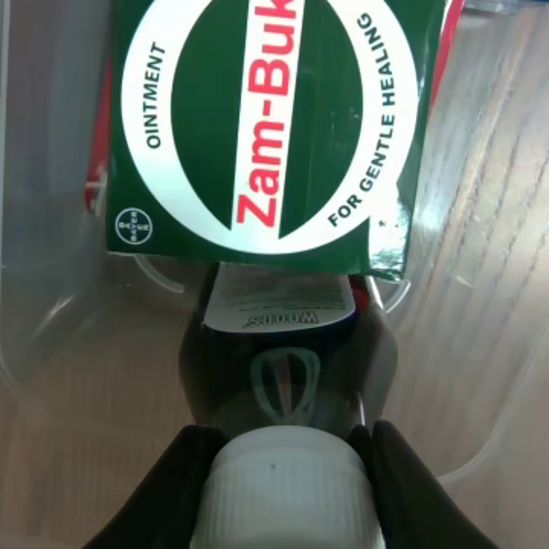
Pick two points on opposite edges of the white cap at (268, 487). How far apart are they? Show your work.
Physical span ≈ 2.5 cm
Opposite edges: (205, 487), (369, 487)
Span in the image = 369 − 205 = 164 px
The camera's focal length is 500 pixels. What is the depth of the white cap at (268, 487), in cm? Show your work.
Depth = focal length × physical span / span in the image = 500 × 2.5 / 164 = 7.6 cm
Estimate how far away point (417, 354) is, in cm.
18.7
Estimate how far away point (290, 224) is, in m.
0.100
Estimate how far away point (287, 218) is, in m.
0.099
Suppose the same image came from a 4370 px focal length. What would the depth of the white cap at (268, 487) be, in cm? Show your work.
Depth = focal length × physical span / span in the image = 4370 × 2.5 / 164 = 66.6 cm
